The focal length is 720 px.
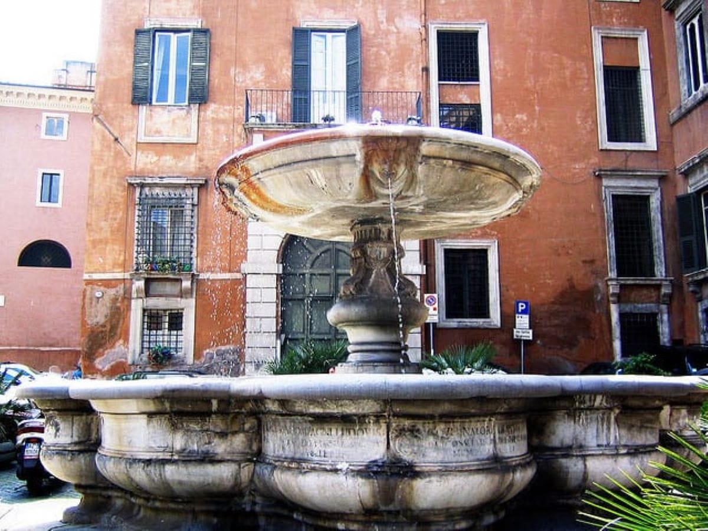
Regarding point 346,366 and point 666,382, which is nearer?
point 666,382

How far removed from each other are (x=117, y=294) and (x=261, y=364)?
3.77 metres

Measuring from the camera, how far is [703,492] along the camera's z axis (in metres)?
1.87

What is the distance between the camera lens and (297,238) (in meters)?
17.0

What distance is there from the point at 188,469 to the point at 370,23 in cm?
1558

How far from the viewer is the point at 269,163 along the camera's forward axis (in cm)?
541

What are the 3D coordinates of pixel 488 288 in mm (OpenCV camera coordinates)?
(3175, 551, 16938)

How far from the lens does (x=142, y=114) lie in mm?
17172

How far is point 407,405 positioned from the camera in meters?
3.45

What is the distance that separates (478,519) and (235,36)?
1587 centimetres

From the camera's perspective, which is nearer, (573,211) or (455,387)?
(455,387)

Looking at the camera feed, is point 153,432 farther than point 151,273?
No

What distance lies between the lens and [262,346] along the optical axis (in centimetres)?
1602

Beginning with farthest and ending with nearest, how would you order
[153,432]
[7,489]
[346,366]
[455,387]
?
[7,489] > [346,366] > [153,432] > [455,387]

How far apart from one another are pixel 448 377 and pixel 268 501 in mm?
1338

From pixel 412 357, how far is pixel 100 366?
7029 mm

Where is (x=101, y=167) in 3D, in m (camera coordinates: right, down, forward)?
(-6.01, -2.32, 17.02)

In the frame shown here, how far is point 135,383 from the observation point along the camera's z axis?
13.2ft

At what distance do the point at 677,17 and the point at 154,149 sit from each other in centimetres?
1323

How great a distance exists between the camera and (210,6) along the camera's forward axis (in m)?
17.7

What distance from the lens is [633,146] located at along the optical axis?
17641mm

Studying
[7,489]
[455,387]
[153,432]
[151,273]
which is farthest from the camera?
[151,273]

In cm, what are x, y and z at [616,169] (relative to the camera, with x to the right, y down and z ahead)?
(638, -233, 1742)
